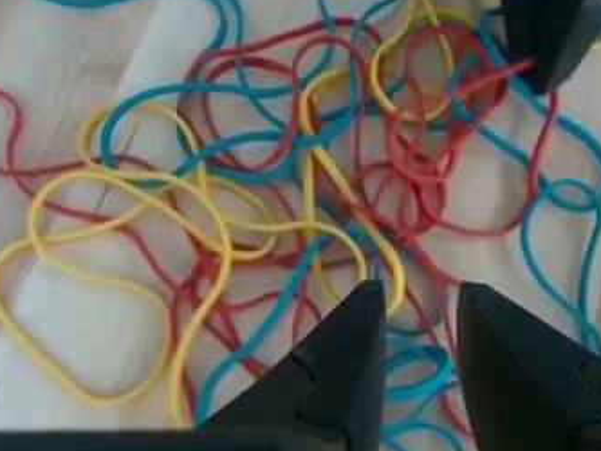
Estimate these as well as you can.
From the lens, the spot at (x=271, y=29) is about 211 millimeters away.
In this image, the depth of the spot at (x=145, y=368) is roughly 184 millimeters.
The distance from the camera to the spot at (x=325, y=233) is 186 millimeters.
